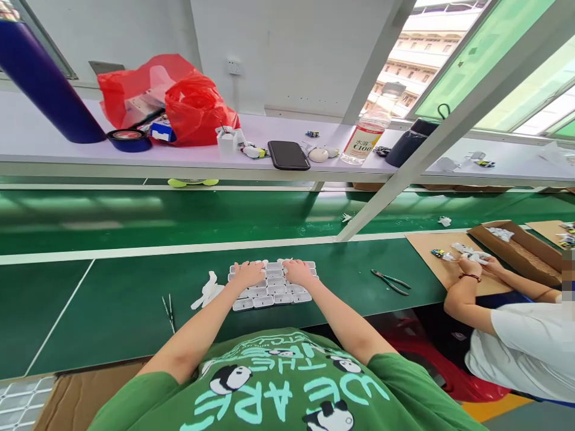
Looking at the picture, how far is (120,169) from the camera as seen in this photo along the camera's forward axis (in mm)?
890

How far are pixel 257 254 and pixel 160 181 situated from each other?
0.690 meters

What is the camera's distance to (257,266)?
56.9 centimetres

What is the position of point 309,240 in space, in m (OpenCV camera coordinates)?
(0.097, 0.145, 0.806)

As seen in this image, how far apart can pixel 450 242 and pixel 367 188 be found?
573mm

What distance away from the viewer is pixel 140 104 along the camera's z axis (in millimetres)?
397

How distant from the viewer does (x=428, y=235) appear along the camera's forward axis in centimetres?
92.7

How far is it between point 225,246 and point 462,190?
5.691 feet

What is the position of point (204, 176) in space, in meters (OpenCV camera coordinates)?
(-0.411, -0.256, 0.940)

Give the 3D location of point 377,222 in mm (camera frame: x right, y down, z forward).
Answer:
(482, 50, 995)

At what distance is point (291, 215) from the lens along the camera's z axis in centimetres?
92.7

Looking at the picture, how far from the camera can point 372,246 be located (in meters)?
0.829

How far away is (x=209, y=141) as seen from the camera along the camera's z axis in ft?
1.348

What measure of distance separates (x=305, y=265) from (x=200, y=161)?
0.490 m

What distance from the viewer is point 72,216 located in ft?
3.622

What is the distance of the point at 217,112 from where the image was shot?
15.56 inches
